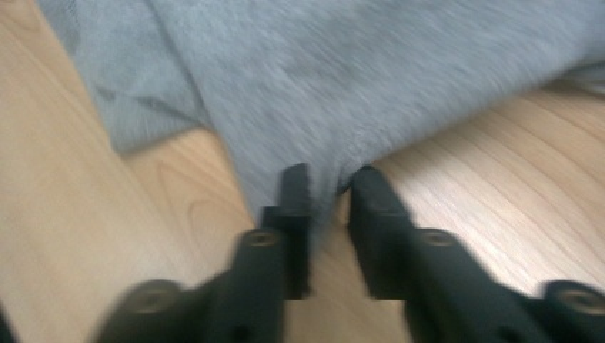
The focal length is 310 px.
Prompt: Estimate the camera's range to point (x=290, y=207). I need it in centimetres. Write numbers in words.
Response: eight centimetres

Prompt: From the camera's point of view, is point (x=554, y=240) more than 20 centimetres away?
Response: nope

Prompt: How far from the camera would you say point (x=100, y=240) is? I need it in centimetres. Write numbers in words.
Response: fifteen centimetres

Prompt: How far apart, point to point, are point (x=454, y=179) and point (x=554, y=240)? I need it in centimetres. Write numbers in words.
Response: four centimetres

